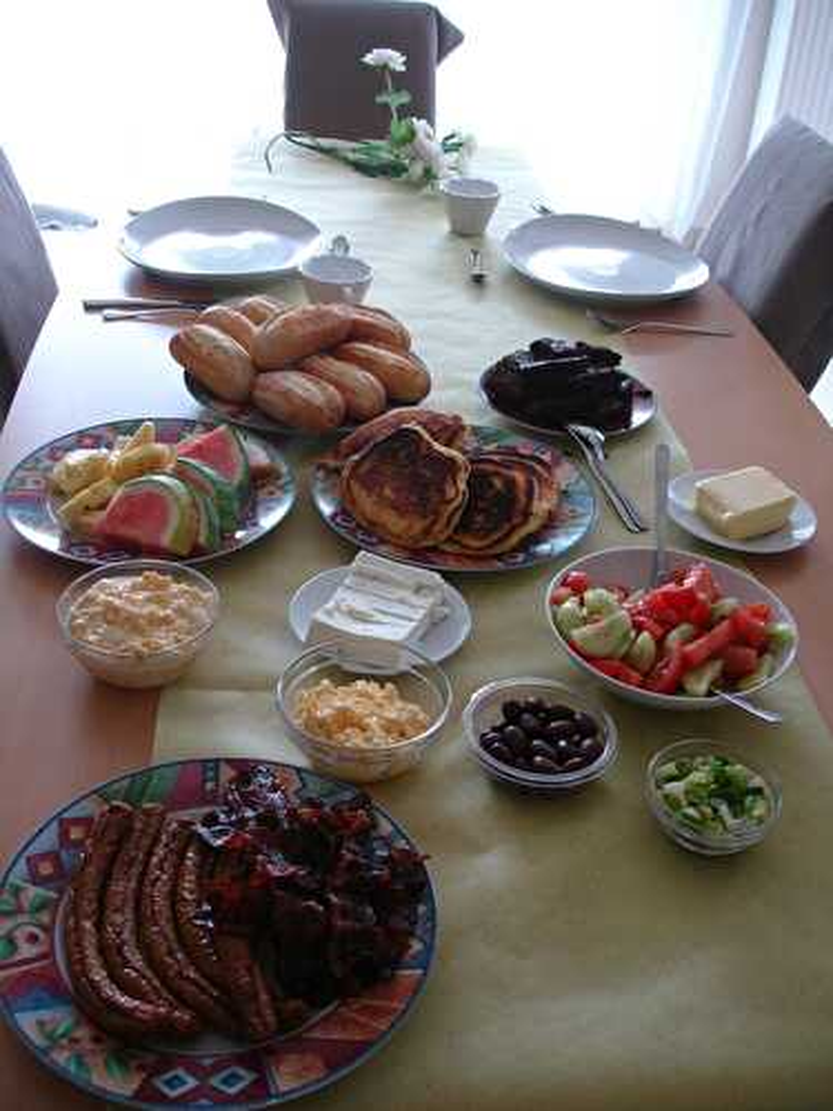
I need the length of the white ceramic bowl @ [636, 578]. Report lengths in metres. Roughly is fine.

0.2

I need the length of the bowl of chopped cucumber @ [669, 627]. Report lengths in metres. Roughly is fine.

0.2

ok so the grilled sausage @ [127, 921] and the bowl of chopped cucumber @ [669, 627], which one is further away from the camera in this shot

bowl of chopped cucumber

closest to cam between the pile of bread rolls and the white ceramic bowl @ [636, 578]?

white ceramic bowl

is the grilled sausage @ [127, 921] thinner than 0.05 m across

yes

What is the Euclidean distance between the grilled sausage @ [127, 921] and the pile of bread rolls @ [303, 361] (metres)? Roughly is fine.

0.7

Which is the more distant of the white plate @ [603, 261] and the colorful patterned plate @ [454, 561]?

white plate

